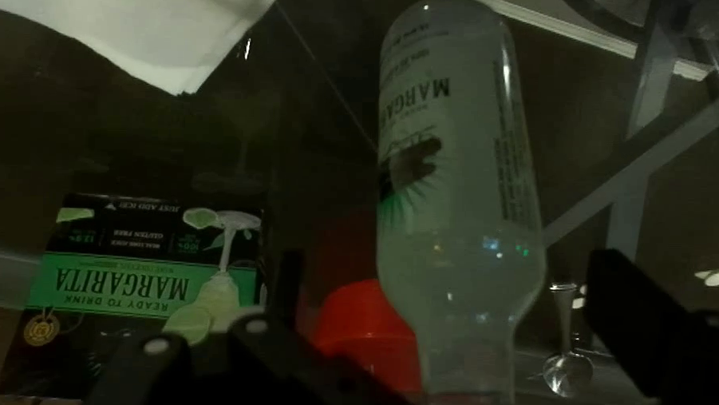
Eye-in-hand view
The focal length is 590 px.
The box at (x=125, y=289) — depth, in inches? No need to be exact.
11
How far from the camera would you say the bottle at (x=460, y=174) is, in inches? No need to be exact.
6
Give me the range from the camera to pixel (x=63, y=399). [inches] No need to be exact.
10
